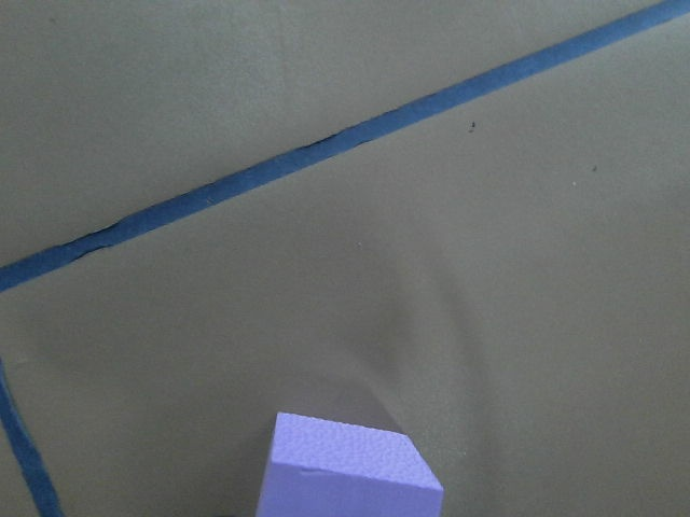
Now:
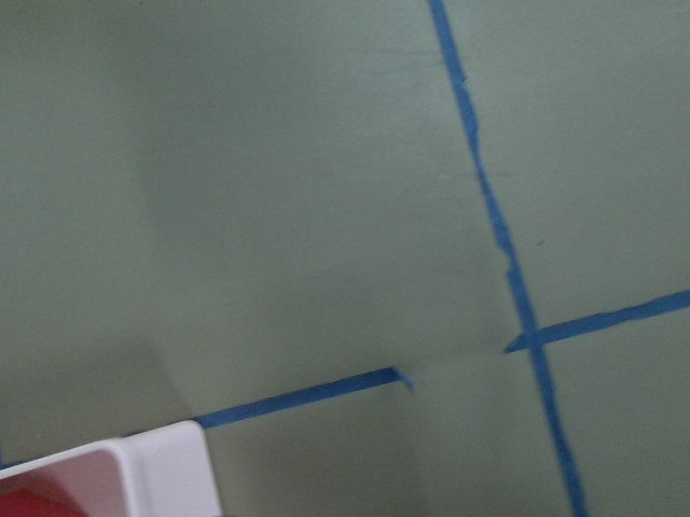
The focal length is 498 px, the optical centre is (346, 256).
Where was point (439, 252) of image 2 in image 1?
out of view
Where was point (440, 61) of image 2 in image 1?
out of view
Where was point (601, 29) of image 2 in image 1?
out of view
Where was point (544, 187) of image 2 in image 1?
out of view
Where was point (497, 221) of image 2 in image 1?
out of view
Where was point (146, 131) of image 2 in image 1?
out of view
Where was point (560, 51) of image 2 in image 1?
out of view
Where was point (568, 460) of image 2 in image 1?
[36, 461]
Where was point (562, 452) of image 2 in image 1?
[26, 452]
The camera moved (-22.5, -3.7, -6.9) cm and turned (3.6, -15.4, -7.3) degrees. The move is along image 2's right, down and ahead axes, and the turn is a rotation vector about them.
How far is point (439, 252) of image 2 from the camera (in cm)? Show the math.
Same point in image 1: out of view, so can't triangulate
Estimated depth ≈ 33.9 cm
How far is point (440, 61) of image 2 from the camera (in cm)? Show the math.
Same point in image 1: out of view, so can't triangulate
Estimated depth ≈ 35.2 cm
